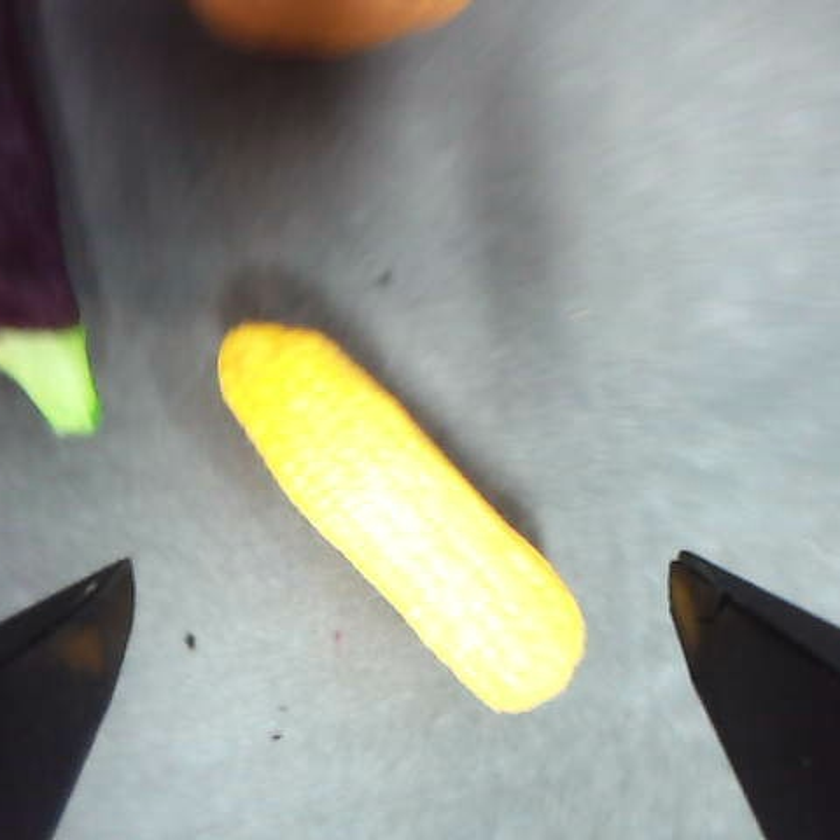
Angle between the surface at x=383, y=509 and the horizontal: 9°
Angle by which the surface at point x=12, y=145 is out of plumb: 81°
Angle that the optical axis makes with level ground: 74°
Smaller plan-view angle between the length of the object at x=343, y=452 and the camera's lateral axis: 46°
